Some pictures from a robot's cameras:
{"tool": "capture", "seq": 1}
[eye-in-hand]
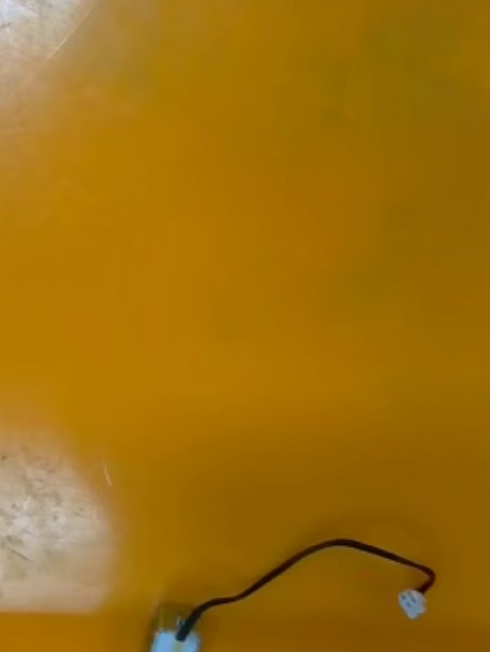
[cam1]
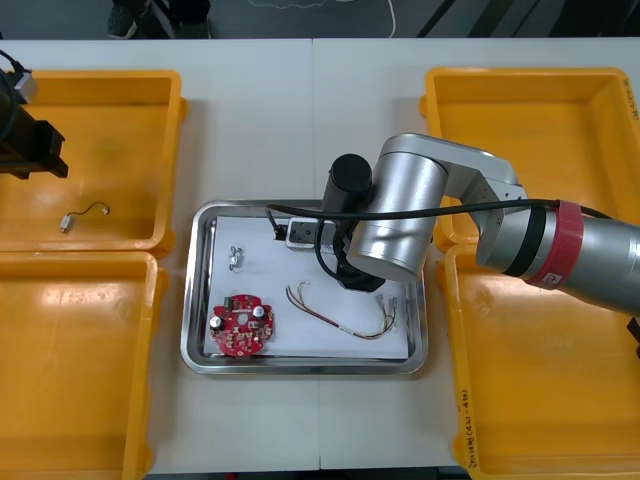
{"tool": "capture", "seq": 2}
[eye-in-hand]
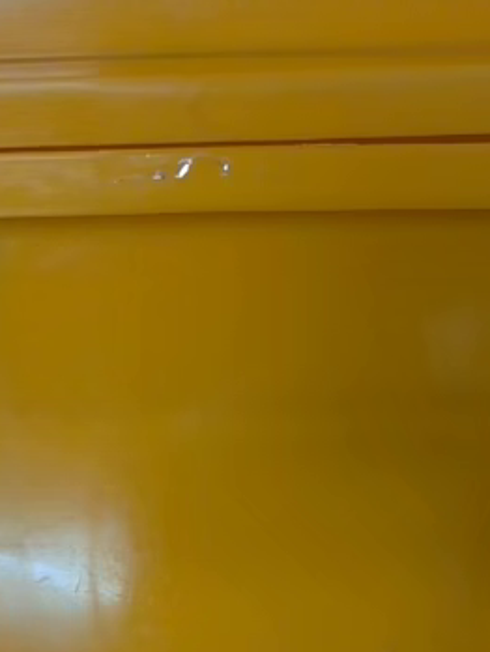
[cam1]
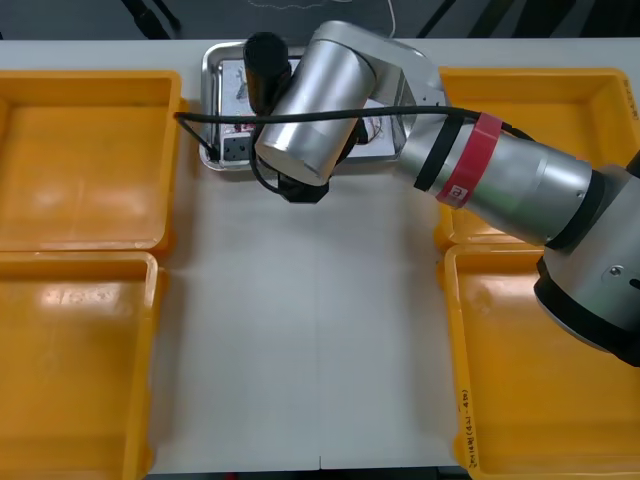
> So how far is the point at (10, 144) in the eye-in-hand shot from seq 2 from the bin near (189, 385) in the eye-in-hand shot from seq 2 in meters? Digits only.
0.116
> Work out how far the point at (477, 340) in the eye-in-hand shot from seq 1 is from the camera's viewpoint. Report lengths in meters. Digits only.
0.161
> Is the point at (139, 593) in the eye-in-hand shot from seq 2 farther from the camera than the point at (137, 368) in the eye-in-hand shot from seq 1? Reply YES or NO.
YES
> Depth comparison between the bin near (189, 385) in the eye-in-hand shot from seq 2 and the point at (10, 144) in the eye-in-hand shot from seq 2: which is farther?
bin near (189, 385) in the eye-in-hand shot from seq 2
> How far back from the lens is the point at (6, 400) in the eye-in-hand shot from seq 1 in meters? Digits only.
0.157
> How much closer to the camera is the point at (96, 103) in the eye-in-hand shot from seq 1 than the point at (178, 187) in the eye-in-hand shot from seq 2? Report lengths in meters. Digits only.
0.034
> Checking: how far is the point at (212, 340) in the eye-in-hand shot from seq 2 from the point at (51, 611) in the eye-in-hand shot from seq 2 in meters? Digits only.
0.131
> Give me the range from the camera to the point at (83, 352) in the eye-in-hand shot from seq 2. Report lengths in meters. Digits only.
0.249
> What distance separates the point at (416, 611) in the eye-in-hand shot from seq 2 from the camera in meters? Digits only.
0.296
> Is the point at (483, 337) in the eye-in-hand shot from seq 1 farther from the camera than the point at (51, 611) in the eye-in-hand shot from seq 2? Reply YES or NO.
NO
